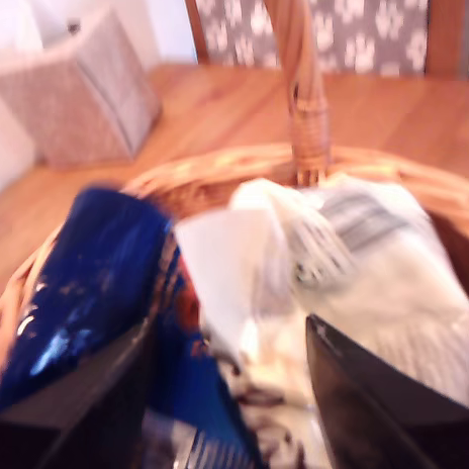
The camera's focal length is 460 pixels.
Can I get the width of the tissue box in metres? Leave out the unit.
0.138
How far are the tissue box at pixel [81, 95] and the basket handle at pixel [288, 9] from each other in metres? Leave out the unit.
0.326
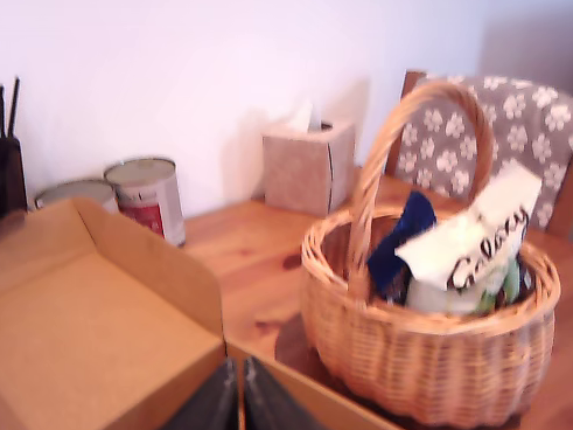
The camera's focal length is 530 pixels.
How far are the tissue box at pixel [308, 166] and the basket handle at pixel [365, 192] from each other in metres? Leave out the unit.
0.394
